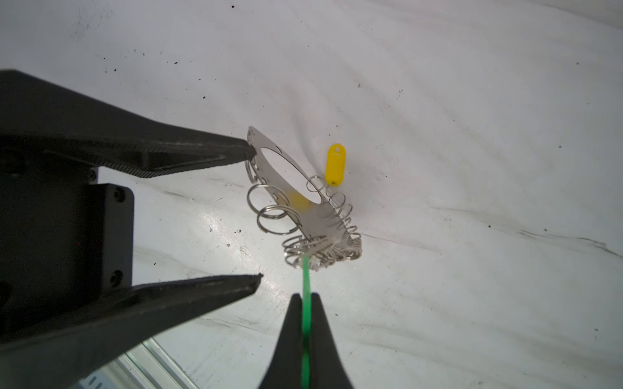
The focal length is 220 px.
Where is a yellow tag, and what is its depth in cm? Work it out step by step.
Location: (336, 158)
Edges: (333, 185), (338, 143)
Size in pixels = √((338 - 333)² + (185 - 143)²) = 42 px
Actual size ≈ 5.0 cm
Depth = focal length · actual size / size in pixels = 220 · 5.0 / 42 = 26.2 cm
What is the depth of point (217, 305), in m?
0.08
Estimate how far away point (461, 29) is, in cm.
25.6
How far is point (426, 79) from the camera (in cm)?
26.2
